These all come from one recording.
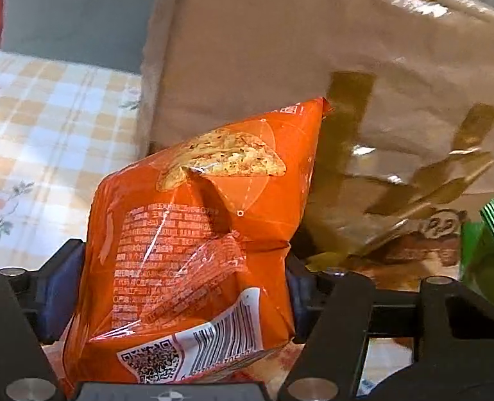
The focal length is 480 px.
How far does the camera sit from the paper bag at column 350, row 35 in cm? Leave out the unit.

24.2

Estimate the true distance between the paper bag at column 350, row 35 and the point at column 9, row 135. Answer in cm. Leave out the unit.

29.9

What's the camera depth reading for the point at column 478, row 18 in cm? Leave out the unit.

24.3

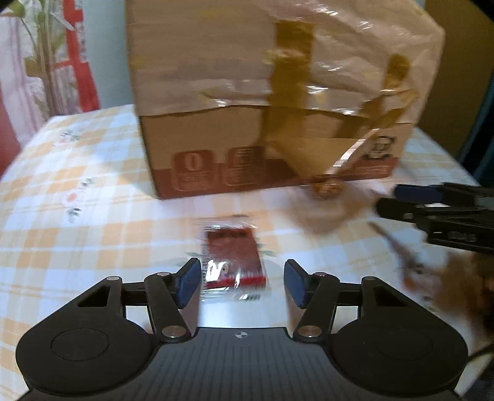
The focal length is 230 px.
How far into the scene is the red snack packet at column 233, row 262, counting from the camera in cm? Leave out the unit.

15.7

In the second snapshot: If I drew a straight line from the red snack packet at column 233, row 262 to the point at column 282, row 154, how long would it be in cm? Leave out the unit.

8.5

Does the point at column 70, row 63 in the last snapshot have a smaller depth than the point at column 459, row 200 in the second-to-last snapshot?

No.

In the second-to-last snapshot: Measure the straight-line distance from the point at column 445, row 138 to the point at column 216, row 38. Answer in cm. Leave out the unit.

16.7

